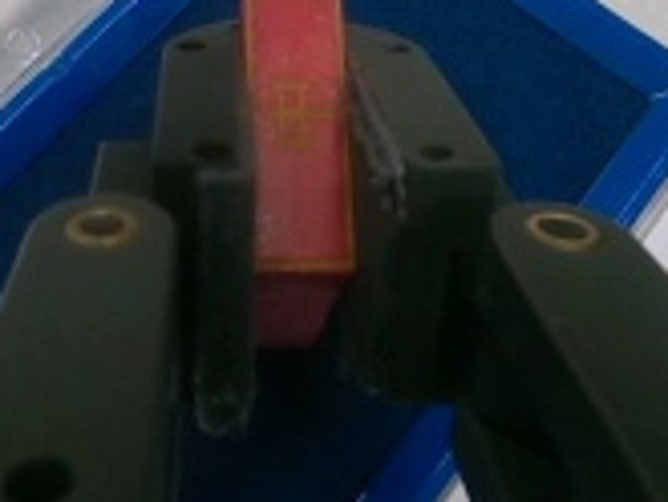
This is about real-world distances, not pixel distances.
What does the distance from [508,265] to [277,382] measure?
0.053 m

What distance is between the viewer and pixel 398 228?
3.38 inches

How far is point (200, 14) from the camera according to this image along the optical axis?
0.448ft

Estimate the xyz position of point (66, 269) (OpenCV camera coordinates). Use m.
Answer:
(-0.022, 0.002, 0.072)

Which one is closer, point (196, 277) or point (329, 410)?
point (196, 277)

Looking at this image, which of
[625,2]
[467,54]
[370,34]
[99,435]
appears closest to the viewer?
[99,435]

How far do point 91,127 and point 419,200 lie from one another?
0.208 feet

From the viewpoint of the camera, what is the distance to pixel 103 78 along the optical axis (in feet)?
0.424

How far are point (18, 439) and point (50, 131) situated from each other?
7.9cm

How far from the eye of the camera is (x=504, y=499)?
0.269 feet

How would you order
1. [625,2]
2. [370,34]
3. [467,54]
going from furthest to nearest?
[625,2]
[467,54]
[370,34]

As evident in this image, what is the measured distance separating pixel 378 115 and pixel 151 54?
0.174ft

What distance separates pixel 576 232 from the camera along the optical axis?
0.275ft

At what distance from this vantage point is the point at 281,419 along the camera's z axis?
0.121 m

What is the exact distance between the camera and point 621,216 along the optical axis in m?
0.135

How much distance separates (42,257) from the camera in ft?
0.239

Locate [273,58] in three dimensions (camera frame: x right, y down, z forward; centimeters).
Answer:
(-0.7, -2.3, 10.5)

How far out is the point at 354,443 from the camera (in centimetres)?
12.1

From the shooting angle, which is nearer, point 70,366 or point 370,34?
point 70,366

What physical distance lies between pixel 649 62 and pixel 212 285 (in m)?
0.090

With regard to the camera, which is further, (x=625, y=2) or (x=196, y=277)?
(x=625, y=2)

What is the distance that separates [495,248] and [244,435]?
54 millimetres

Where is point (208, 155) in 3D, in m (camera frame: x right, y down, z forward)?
(-0.013, -0.010, 0.087)
